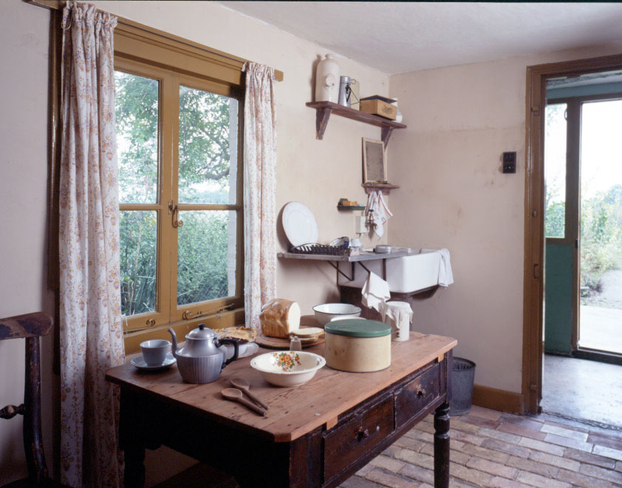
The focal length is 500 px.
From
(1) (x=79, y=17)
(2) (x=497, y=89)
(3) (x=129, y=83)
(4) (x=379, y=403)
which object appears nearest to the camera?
(4) (x=379, y=403)

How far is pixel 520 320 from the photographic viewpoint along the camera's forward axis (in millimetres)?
3604

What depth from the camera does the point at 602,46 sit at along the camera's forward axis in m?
3.31

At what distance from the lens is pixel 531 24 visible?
118 inches

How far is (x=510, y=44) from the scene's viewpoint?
3.35 meters

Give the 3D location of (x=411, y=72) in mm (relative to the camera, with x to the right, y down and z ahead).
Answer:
(815, -1398, 4039)

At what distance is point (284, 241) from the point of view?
3164mm

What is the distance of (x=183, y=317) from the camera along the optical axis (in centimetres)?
263

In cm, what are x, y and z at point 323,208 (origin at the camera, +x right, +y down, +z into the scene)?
(9, -25, 349)

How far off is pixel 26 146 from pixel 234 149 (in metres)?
1.20

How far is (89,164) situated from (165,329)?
902 mm

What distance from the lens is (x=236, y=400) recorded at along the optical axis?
1444mm

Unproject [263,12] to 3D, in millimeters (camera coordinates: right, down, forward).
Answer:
(-266, -1291, 2768)

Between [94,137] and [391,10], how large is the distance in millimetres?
1748

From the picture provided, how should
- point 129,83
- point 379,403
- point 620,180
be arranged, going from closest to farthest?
point 379,403, point 129,83, point 620,180

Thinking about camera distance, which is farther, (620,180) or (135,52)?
(620,180)

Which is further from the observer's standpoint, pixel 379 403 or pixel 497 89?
pixel 497 89

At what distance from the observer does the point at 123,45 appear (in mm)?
2197

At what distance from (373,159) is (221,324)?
192cm

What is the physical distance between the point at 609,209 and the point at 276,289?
4161 mm

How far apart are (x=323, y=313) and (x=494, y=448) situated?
1.58m

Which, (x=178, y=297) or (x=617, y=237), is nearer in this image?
(x=178, y=297)

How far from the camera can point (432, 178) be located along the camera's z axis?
3.99 metres
